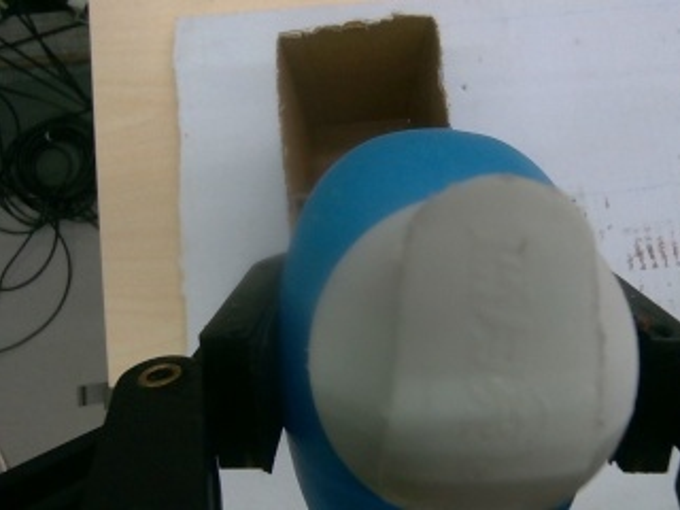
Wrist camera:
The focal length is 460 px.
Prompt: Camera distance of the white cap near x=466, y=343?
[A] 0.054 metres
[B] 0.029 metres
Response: A

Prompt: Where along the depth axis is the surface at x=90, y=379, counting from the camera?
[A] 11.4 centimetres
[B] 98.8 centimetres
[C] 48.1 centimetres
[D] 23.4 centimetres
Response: B

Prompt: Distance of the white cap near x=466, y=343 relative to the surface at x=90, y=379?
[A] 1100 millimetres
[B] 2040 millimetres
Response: A

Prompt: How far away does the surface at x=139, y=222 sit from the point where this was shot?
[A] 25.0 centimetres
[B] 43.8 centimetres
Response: B

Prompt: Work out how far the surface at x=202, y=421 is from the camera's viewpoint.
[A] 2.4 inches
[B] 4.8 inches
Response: A

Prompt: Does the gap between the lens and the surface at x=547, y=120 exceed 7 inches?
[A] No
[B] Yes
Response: B

